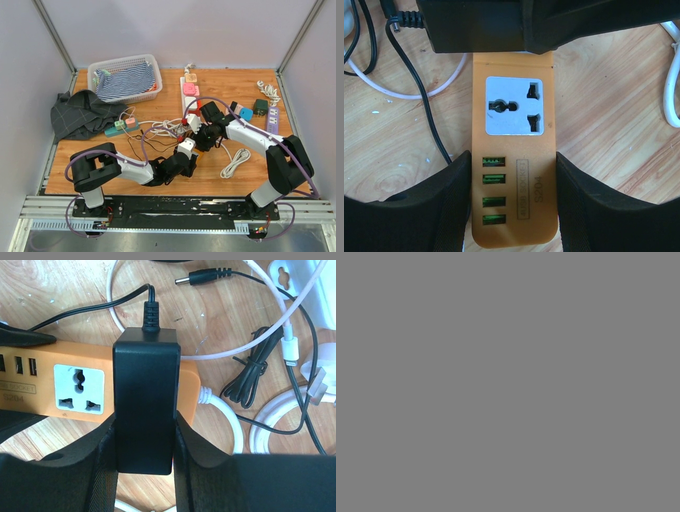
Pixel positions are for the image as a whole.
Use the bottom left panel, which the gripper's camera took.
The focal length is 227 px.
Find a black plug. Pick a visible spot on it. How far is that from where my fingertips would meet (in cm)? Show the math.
Where the fingertips would meet: pixel (147, 414), depth ≈ 14.9 cm
Black plug: pixel (146, 391), depth ≈ 10.5 cm
Forward = object depth − fingertip depth = 10.5 − 14.9 = -4.4 cm
Right of the fingertips ≈ 0.1 cm
Down from the fingertips ≈ -1.6 cm
Straight-line distance = √(forward² + right² + down²) = √((-4.4)² + 0.1² + (-1.6)²) = 4.7 cm
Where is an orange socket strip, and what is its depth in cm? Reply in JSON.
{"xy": [15, 401], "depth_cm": 15.9}
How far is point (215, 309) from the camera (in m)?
0.158
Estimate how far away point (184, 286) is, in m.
0.153
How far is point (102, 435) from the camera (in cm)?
9.0
